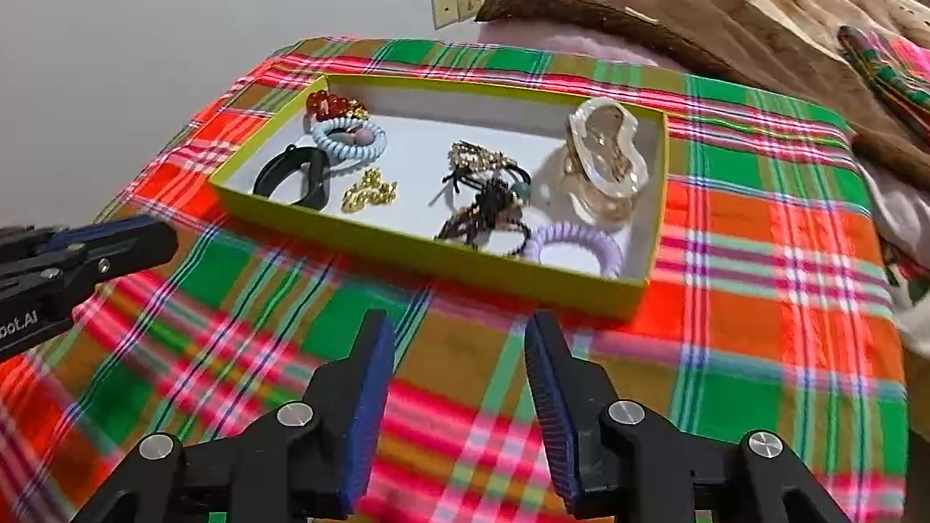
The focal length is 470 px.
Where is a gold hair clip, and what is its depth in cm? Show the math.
Location: (372, 191)
Edge pixels: (344, 195), (394, 182)
Apparent size = √((394 − 344)² + (195 − 182)²) = 52 px
Physical size ≈ 3.4 cm
Distance = focal length × physical size ÷ apparent size = 470 × 3.4 ÷ 52 = 30.7 cm
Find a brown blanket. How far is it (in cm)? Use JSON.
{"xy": [750, 11], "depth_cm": 51.1}
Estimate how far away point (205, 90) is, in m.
0.885
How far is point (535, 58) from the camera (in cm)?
42.6
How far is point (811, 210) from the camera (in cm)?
25.0
